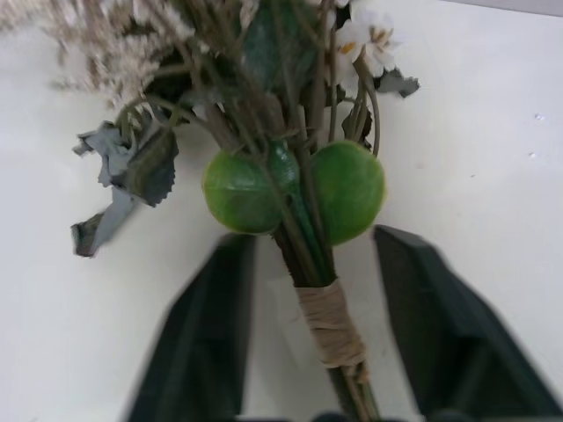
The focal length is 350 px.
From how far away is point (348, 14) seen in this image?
0.371 feet

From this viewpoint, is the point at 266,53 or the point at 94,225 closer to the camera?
the point at 266,53

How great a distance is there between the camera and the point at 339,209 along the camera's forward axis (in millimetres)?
98

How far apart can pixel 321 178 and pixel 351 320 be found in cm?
4.1

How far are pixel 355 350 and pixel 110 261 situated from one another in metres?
0.085

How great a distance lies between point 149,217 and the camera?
12.2cm

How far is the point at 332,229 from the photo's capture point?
100 mm

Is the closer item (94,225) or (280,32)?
(280,32)

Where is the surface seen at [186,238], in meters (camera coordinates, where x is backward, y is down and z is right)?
(-0.121, 0.008, -0.034)

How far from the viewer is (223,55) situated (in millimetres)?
90

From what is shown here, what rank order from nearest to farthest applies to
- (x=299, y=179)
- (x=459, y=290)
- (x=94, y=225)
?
(x=459, y=290), (x=299, y=179), (x=94, y=225)

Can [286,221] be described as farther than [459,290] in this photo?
Yes

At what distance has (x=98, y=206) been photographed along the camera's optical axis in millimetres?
120

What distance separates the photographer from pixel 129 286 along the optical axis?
0.383 feet

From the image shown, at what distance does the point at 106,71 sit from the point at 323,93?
0.061 m

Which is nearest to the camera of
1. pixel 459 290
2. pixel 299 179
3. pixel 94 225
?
pixel 459 290

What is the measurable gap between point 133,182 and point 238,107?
0.041 m

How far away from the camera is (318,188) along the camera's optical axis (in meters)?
0.097

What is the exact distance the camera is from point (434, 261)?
0.272ft

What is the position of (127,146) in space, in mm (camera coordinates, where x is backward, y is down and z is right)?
(-107, -21, -48)

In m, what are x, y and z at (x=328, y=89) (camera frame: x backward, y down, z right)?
(-0.114, -0.041, 0.015)

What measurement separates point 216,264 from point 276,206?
0.023 m

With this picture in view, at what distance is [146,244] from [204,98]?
56 millimetres
